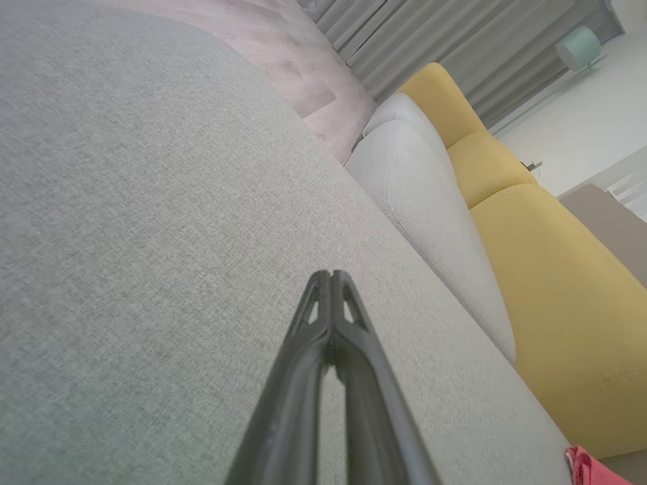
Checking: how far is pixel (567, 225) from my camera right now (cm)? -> 112.0 centimeters
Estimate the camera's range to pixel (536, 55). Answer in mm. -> 3064 millimeters
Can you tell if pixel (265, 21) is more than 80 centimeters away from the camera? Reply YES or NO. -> YES
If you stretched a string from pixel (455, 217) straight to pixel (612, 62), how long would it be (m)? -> 2.905 meters
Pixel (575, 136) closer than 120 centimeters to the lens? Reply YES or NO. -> NO
